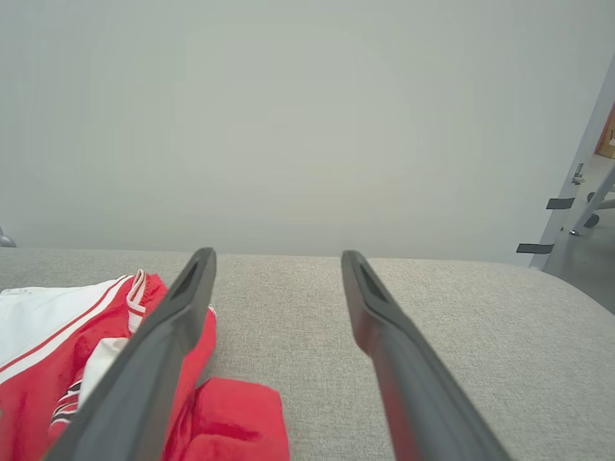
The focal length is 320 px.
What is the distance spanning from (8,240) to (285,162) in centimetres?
70.1

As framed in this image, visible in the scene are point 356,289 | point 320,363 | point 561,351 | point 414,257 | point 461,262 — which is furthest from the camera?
point 414,257

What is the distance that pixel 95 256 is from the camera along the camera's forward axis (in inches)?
15.54

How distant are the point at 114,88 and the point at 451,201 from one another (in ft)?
2.068

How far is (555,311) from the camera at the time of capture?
0.353 m

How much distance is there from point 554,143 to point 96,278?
2.310ft

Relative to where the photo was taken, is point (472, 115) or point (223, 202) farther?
point (223, 202)

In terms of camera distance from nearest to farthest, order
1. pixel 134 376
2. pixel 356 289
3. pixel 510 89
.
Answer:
1. pixel 134 376
2. pixel 356 289
3. pixel 510 89

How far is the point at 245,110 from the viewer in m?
0.524

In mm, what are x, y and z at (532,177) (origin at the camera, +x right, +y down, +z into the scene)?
(379, -91, 574)

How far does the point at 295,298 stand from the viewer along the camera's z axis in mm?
332

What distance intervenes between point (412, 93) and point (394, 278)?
0.999 feet

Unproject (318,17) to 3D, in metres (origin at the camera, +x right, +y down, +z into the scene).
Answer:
(0.016, -0.315, 0.463)

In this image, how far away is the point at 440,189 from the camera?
1.922 feet

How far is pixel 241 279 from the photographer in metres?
0.359

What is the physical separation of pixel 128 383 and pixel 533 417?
279 mm

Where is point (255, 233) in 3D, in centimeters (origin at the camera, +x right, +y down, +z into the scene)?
(-10.5, 0.7, 63.1)

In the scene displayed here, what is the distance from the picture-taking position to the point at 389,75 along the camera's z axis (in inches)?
19.66

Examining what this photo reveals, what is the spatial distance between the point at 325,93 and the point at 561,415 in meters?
0.471

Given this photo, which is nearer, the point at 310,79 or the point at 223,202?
the point at 310,79

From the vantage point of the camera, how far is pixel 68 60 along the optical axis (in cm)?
48.4

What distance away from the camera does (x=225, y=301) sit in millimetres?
316

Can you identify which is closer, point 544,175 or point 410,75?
point 410,75
